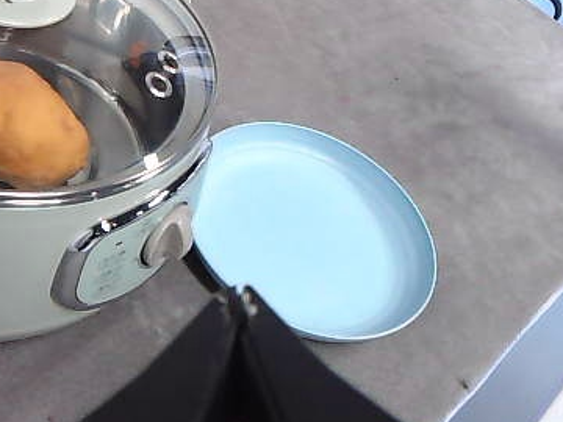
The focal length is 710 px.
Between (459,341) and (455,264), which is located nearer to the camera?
(459,341)

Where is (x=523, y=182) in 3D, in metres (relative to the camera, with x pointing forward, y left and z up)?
(0.697, -0.230, 0.028)

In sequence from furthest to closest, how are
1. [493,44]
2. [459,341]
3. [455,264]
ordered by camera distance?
[493,44] → [455,264] → [459,341]

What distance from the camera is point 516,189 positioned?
686 millimetres

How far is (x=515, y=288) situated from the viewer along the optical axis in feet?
1.94

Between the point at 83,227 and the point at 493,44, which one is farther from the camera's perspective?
the point at 493,44

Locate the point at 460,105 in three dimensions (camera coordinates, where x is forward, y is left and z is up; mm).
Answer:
(749, -186, 111)

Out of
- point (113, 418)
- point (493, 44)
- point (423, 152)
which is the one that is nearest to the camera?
point (113, 418)

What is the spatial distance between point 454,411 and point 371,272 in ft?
0.35

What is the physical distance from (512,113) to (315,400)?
74.0 cm

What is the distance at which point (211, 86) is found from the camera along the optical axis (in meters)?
0.40

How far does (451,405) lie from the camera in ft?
1.60

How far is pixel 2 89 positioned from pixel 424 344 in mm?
330

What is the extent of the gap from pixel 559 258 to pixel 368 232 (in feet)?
0.63

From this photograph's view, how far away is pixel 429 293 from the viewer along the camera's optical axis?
51.4cm

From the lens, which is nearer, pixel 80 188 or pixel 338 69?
pixel 80 188

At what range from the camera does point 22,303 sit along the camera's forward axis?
1.137ft

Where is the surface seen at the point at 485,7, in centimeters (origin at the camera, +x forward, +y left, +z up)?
(93.8, -26.7, 26.8)

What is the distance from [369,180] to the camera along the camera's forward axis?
589 millimetres

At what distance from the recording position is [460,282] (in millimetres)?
572

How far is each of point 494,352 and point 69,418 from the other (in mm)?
308

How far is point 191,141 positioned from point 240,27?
36.6 centimetres

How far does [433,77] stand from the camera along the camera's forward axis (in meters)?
0.77
